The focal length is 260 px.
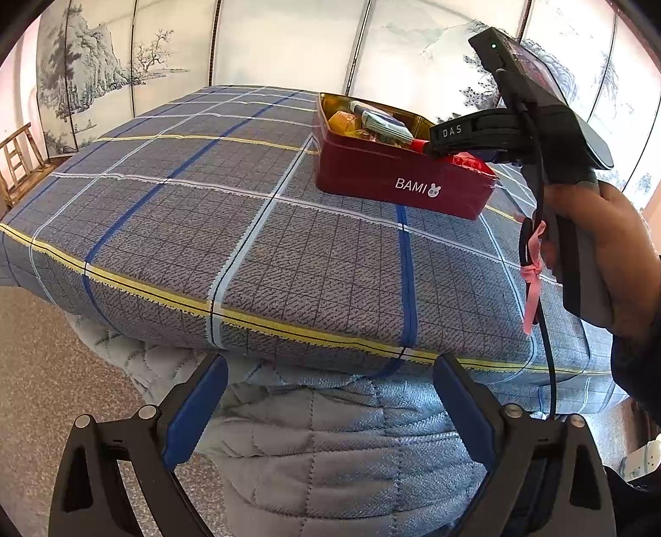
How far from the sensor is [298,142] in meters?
0.244

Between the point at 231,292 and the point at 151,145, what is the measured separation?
21.6 centimetres

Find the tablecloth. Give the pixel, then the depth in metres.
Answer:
(247, 231), 0.142 metres

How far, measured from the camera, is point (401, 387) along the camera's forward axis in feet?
0.527

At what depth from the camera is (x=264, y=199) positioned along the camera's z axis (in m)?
0.165

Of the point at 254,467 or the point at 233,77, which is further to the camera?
the point at 233,77

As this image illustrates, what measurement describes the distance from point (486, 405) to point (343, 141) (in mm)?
168

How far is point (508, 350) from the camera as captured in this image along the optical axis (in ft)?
0.403

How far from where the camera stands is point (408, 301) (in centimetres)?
13.1

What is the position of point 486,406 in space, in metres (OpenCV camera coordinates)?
(0.048, 0.042, 0.063)

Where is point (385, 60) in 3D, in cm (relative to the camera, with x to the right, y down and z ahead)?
(17.0, -65.7, 62.7)

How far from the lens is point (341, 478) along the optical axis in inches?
4.73

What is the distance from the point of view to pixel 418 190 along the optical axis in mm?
193

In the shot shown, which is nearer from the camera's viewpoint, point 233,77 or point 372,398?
point 372,398

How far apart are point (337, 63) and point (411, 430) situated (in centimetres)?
92.6

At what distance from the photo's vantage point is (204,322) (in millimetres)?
112

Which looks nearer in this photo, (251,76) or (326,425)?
(326,425)

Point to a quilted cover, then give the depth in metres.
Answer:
[323, 453], 0.134 metres

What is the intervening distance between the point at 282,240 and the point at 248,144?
0.141m
